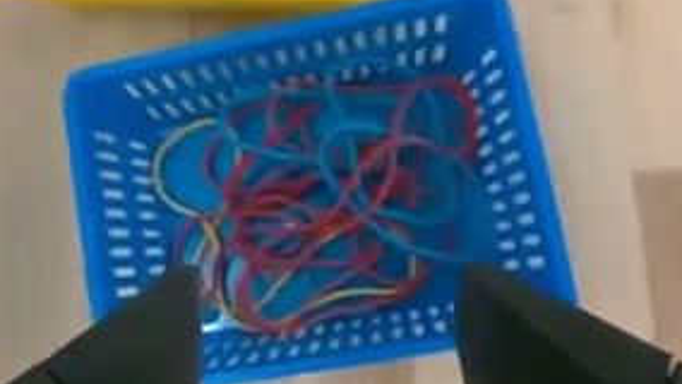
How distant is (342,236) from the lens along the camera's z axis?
299 millimetres

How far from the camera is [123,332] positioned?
8.0 centimetres

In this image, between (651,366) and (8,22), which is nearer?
(651,366)

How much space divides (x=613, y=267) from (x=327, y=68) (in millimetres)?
129

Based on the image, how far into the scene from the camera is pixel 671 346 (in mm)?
294

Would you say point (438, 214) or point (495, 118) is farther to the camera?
point (438, 214)

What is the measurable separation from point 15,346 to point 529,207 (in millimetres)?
211

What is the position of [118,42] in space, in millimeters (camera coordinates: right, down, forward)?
(-95, -64, 323)

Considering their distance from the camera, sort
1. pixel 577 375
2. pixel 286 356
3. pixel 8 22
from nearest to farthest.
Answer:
pixel 577 375 → pixel 286 356 → pixel 8 22

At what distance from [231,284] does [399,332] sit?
2.92 inches

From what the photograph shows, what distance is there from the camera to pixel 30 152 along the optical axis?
321 mm

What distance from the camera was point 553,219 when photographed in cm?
24.5

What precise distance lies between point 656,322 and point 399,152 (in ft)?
0.365

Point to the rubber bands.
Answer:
(310,205)

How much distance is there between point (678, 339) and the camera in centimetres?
29.4

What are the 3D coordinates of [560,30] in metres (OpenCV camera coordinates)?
(0.084, -0.063, 0.309)

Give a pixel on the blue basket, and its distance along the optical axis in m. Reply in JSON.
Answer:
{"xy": [114, 243], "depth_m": 0.269}

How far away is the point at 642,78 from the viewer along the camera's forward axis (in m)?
0.304

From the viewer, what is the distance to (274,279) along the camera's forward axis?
302mm
